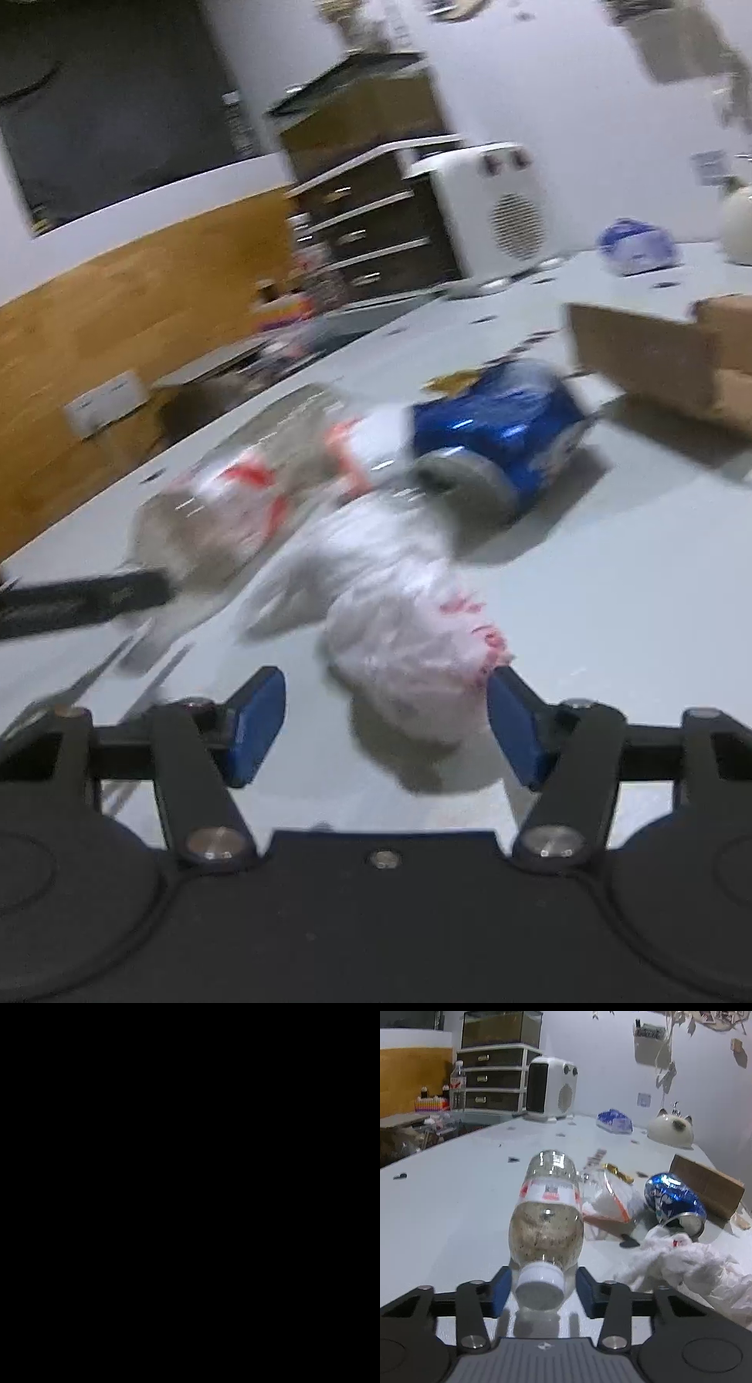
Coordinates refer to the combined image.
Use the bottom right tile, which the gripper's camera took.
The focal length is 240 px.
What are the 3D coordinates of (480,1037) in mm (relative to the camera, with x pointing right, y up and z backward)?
(-335, 680, -800)

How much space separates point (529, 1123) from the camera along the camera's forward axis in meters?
0.767

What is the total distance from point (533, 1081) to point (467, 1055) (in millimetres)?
382

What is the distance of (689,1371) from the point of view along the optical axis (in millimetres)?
42

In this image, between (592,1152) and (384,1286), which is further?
(592,1152)

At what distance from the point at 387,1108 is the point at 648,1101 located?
44.61 inches

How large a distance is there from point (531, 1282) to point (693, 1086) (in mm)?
1034

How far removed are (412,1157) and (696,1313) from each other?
520 mm

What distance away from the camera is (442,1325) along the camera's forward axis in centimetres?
13.8

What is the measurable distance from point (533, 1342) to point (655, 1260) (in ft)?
0.513

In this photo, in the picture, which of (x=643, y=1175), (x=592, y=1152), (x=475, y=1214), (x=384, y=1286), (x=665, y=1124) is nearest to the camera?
(x=384, y=1286)

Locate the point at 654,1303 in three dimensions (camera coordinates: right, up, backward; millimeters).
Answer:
(37, -42, -86)

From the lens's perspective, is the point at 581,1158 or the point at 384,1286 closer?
the point at 384,1286

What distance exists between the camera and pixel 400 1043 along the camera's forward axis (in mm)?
734

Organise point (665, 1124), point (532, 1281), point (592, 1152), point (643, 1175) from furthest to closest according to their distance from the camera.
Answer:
point (665, 1124) → point (592, 1152) → point (643, 1175) → point (532, 1281)

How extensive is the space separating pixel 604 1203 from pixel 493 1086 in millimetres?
808

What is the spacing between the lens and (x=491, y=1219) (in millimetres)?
267

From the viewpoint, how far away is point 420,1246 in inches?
8.19

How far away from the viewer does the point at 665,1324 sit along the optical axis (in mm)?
67

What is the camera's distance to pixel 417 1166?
15.14 inches

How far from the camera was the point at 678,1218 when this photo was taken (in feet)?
0.803

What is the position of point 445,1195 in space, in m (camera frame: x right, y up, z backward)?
(-0.165, 0.004, -0.301)

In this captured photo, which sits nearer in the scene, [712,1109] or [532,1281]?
[532,1281]
